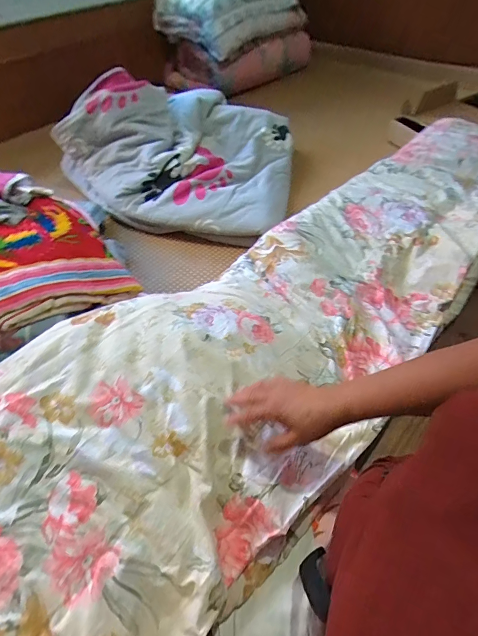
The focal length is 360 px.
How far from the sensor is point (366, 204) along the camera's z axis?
0.994 metres

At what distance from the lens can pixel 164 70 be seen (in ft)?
5.506

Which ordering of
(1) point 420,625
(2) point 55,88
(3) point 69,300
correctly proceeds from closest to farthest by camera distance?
(1) point 420,625 < (3) point 69,300 < (2) point 55,88

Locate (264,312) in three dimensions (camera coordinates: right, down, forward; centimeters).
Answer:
(5.0, -1.1, 70.6)

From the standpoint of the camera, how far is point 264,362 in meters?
0.610

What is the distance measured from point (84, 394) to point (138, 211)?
0.659m

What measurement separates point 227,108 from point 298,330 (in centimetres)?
91.7

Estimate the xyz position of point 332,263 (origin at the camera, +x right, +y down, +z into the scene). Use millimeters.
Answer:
(223, -130, 843)

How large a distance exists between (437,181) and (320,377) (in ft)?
2.658

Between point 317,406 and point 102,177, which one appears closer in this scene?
point 317,406

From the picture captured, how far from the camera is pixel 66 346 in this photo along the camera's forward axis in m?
0.564

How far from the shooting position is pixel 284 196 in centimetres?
106.3

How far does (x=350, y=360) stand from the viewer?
69.2 cm

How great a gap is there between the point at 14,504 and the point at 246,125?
1.208 m

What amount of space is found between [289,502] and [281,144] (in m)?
1.111

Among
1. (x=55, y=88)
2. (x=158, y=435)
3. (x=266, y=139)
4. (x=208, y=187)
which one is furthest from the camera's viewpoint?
(x=55, y=88)

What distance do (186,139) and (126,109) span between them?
0.190 meters

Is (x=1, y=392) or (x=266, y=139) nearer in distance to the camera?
(x=1, y=392)

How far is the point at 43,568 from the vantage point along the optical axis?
41.5cm

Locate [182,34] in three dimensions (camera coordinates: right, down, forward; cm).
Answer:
(-23.8, -119.0, 148.8)

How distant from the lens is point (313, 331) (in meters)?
0.708

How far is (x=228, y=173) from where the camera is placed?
107.9 cm

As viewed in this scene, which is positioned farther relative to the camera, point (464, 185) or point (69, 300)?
point (464, 185)
